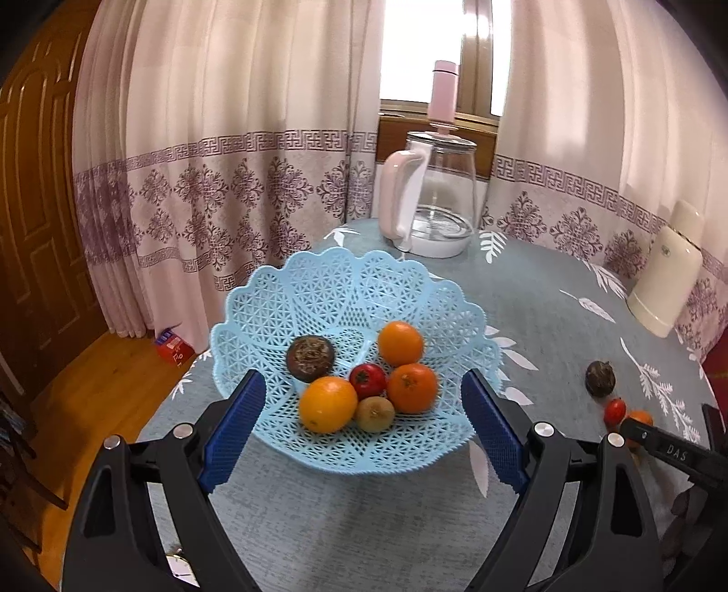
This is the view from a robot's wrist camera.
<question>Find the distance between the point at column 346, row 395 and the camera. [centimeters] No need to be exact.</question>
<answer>The point at column 346, row 395 sits about 18 cm away.</answer>
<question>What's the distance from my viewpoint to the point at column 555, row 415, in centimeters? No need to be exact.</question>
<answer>20 cm.</answer>
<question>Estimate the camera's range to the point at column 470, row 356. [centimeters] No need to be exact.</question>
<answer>About 22 cm from the camera.</answer>
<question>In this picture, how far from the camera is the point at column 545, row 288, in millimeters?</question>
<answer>Estimated at 371 mm.</answer>
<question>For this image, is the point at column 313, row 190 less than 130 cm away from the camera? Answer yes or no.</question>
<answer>Yes.</answer>
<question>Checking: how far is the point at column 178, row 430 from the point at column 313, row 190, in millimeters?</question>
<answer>I'd say 633 mm.</answer>
